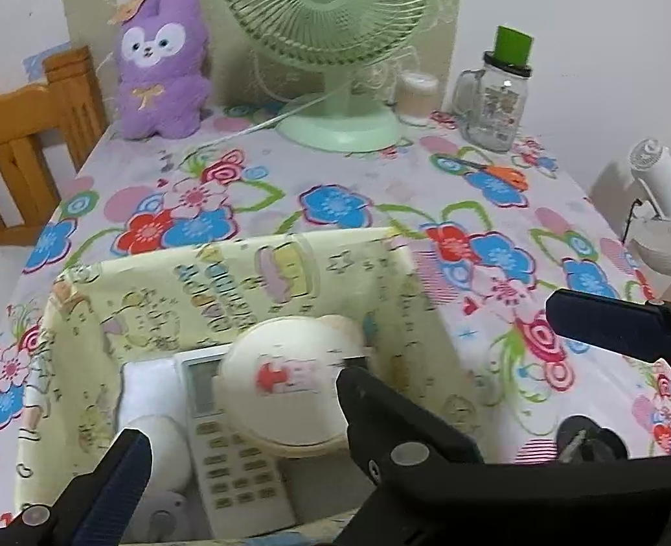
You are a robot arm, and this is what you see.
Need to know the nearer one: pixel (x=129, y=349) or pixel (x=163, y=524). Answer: pixel (x=163, y=524)
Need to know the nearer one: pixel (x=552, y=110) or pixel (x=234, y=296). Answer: pixel (x=234, y=296)
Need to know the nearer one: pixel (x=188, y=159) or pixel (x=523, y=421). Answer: pixel (x=523, y=421)
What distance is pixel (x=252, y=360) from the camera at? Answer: about 18.2 centimeters
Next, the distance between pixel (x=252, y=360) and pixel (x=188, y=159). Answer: about 35.2 centimeters
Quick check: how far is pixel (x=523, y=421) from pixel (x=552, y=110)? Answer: about 64.5 centimeters
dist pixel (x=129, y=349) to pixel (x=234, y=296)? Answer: about 8.2 centimeters
